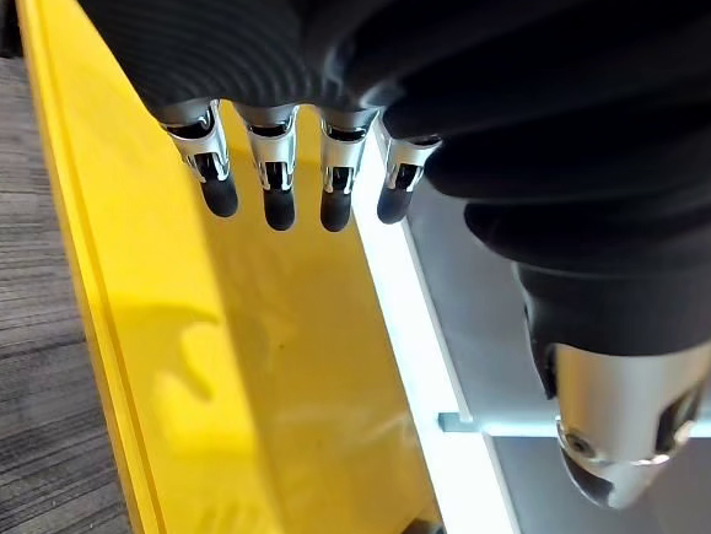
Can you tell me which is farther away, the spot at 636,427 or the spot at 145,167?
The spot at 145,167, it's more distant.
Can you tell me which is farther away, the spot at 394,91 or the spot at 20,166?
The spot at 20,166, it's more distant.
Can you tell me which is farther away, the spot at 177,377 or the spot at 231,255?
The spot at 231,255, it's more distant.
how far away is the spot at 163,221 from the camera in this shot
About 19.8 centimeters.
